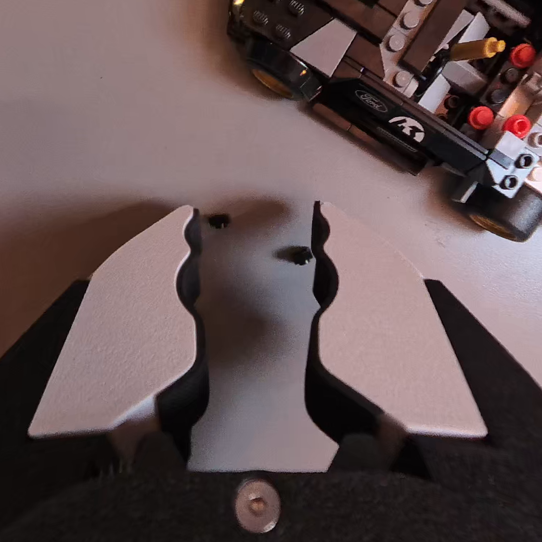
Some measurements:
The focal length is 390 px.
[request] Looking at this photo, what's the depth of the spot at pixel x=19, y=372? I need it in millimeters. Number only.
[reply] 72
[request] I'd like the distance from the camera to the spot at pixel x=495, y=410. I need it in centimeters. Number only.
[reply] 6.9
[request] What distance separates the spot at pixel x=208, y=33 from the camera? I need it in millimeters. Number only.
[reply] 139
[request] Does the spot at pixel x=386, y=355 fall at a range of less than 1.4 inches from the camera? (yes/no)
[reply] No
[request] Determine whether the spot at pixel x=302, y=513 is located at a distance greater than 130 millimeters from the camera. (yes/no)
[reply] No
